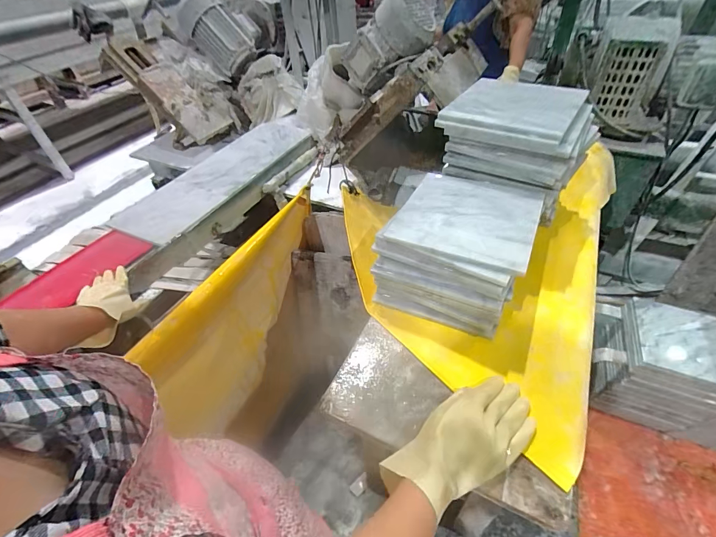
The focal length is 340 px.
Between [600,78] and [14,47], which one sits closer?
[600,78]

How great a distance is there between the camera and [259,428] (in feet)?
3.947

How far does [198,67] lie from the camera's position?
1.111 m

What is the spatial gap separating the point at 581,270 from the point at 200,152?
113.9cm

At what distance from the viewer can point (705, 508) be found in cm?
79.2

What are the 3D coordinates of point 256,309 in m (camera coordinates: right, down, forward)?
(-0.272, 0.110, 0.925)

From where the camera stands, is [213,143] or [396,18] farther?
[213,143]

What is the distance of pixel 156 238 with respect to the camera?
732 millimetres

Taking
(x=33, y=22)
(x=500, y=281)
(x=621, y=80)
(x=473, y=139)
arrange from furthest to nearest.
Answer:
(x=33, y=22), (x=621, y=80), (x=473, y=139), (x=500, y=281)

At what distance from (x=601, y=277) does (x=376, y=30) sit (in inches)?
56.11

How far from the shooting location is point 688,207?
4.020ft

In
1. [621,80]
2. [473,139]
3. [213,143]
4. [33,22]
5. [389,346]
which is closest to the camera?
[389,346]

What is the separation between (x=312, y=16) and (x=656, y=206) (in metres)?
2.090

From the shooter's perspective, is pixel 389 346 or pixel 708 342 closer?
pixel 389 346

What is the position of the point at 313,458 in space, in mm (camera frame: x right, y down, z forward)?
(-150, 639, 1158)

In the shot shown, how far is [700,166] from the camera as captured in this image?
4.924 ft

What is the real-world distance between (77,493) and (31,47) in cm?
207.3

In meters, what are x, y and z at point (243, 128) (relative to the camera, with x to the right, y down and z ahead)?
(-0.410, -0.502, 1.234)

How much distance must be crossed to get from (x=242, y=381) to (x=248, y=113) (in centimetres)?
88.8

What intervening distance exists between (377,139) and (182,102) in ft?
2.073

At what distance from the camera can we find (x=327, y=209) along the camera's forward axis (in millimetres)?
944

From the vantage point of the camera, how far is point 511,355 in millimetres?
509

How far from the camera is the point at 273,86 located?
1134 mm
